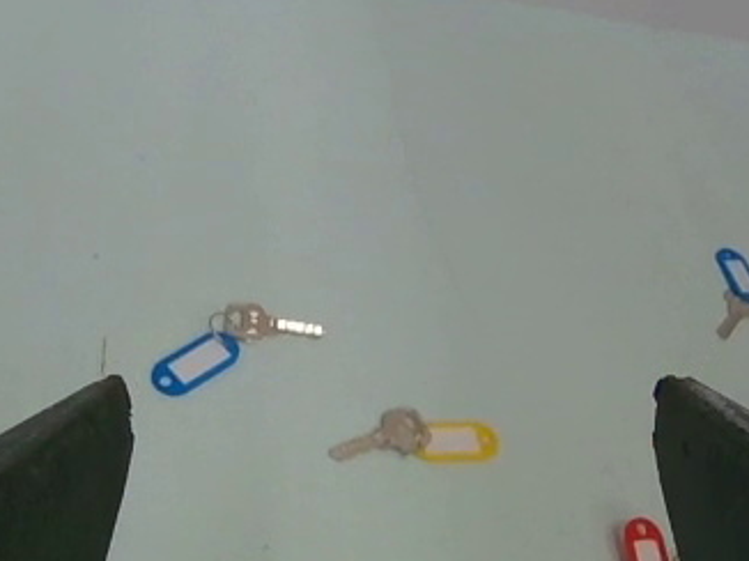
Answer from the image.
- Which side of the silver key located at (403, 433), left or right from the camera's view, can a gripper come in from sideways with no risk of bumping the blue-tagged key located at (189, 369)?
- right
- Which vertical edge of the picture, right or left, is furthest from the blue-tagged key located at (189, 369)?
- right
